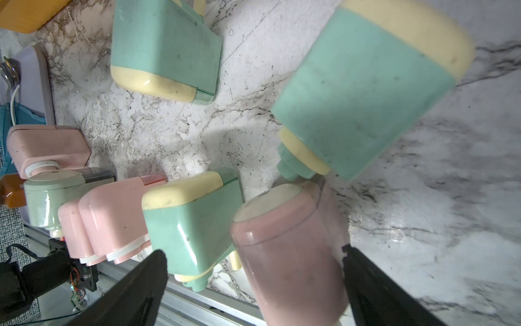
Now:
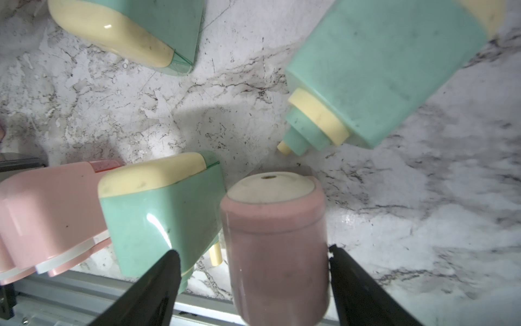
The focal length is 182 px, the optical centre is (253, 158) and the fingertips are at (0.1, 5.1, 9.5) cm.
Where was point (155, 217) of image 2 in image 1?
[178, 228]
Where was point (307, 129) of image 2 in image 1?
[292, 161]
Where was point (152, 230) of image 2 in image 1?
[176, 237]
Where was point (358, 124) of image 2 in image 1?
[330, 160]
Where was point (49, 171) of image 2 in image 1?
[114, 185]
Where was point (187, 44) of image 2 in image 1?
[208, 80]
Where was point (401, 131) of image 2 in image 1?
[418, 149]
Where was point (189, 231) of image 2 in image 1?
[205, 240]
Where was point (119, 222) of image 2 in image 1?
[155, 229]
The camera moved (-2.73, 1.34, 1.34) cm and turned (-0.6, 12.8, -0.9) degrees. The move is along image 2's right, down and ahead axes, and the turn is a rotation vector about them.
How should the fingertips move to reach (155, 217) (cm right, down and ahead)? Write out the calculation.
In image 1: (178, 228)
Lens distortion: small
Corrected for the turn = (178, 228) rotated by (0.6, -12.8, 0.9) degrees = (124, 233)
Shift in x = 124 − 155 = -31 px
Pixels from centre = 124 − 253 = -129 px
Depth = (focal length × move right − pixels from centre × move ahead) ÷ shift = (182 × (-2.73) − (-129) × 1.34) ÷ (-31) = (-496.86 − (-172.86)) ÷ (-31) = -324 ÷ (-31) = 10.5 cm
Right of the camera ≈ -5.7 cm
Down from the camera ≈ 3.2 cm
From the fingertips = (right, down, depth) − fingertips = (-5.7, 3.2, 10.5) − (0.1, 5.1, 9.5) = (-5.8, -1.9, 1.0) cm
Between the fingers? no
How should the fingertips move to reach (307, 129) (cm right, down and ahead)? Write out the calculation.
In image 1: (292, 161)
Lens distortion: small
Corrected for the turn = (292, 161) rotated by (0.6, -12.8, 0.9) degrees = (251, 159)
Shift in x = 251 − 307 = -56 px
Pixels from centre = 251 − 253 = -2 px
Depth = (focal length × move right − pixels from centre × move ahead) ÷ shift = (182 × (-2.73) − (-2) × 1.34) ÷ (-56) = (-496.86 − (-2.68)) ÷ (-56) = -494.18 ÷ (-56) = 8.8 cm
Right of the camera = (x − centre x) × depth ÷ focal length = (307 − 253) × 8.8 ÷ 182 = 2.6 cm
Down from the camera = (y − centre y) × depth ÷ focal length = (129 − 158) × 8.8 ÷ 182 = -1.4 cm
From the fingertips = (right, down, depth) − fingertips = (2.6, -1.4, 8.8) − (0.1, 5.1, 9.5) = (2.5, -6.5, -0.7) cm
Between the fingers? no
